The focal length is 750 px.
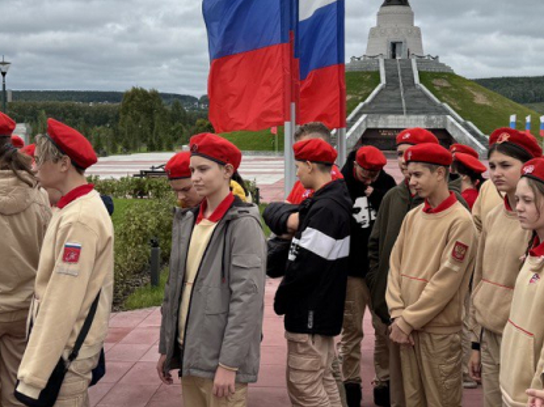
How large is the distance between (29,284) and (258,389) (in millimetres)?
2572

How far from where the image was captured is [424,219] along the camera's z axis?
4.11m

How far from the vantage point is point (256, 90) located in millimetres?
7142

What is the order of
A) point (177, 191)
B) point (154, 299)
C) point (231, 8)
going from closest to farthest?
point (177, 191), point (231, 8), point (154, 299)

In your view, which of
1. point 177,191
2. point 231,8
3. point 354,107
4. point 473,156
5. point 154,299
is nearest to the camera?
point 177,191

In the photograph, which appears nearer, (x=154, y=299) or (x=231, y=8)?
(x=231, y=8)

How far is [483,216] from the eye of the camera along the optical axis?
5.21 meters

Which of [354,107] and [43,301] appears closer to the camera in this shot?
[43,301]

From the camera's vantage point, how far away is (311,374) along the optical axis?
434cm

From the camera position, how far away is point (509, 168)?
3.67 metres

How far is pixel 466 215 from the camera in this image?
398 cm

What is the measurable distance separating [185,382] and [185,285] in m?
0.45

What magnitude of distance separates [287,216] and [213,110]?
9.67 ft

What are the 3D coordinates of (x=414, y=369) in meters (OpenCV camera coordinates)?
(0.77, 0.89, 4.13)

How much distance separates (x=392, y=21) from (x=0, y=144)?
5255cm

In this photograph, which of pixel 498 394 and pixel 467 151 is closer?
pixel 498 394

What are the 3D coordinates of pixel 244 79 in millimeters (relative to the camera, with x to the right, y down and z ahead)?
(-264, -1205, 7197)

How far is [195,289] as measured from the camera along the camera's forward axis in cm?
353

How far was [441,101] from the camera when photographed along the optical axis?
49.1 m

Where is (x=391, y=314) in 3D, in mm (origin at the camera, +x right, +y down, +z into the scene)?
(647, 598, 4123)

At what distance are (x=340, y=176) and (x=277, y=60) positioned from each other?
2.59 meters

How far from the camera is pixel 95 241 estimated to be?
3.35 meters

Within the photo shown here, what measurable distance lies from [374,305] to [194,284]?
186cm
